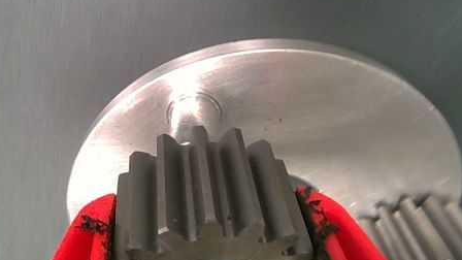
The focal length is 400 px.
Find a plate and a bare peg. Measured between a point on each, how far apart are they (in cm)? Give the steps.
Plate: at (334, 112), depth ≈ 12.2 cm
Bare peg: at (192, 108), depth ≈ 11.8 cm
Gap in the image plane ≈ 4.4 cm
Depth gap = 12.2 - 11.8 = 0.4 cm
Total distance = √(gap in the image plane² + depth gap²) = √(4.4² + 0.4²) = 4.4 cm
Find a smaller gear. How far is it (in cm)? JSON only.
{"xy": [204, 225], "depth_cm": 7.3}
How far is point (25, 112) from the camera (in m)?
0.133
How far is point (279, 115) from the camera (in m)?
0.123
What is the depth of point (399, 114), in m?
0.123
